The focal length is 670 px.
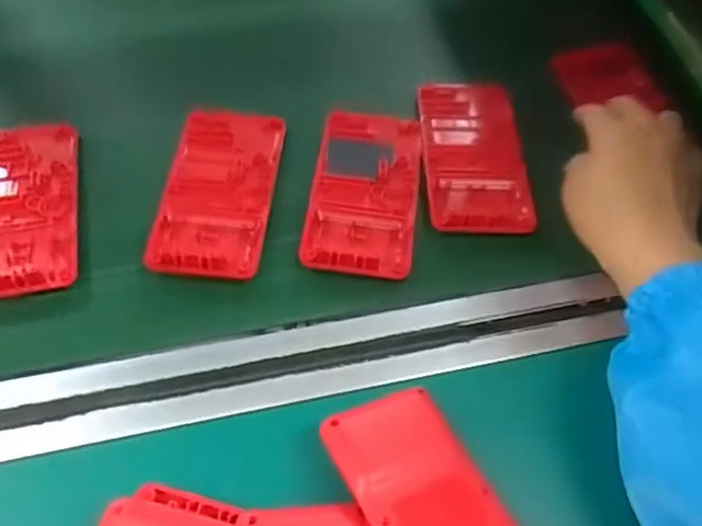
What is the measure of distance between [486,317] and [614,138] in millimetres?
122

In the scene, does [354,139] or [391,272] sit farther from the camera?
[354,139]

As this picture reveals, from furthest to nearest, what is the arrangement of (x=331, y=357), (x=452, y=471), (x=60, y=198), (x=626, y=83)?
(x=626, y=83) → (x=60, y=198) → (x=331, y=357) → (x=452, y=471)

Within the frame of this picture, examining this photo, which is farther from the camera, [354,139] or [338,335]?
[354,139]

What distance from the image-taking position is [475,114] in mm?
436

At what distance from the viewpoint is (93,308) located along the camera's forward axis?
0.36m

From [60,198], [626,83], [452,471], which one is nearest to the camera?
[452,471]

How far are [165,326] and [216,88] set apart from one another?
22.2cm

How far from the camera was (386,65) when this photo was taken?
0.51 meters

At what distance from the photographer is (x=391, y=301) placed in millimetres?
368

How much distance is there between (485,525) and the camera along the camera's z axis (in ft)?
0.95

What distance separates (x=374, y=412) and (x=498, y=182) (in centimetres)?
17.1

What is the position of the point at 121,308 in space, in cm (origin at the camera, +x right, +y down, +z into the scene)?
(-12.6, 2.5, 36.7)

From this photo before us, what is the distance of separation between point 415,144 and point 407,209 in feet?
0.17

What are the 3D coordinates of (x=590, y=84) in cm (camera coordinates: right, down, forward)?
(16.1, -12.0, 44.9)

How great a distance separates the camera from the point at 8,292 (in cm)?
34.9

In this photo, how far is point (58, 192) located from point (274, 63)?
8.32 inches

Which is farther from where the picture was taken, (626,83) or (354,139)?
(626,83)

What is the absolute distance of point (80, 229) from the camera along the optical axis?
37.9 cm

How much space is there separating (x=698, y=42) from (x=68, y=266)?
13.90 inches

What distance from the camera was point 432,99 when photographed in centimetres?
44.5

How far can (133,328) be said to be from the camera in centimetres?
36.7

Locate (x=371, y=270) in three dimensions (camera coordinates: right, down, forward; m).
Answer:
(0.011, 0.004, 0.368)
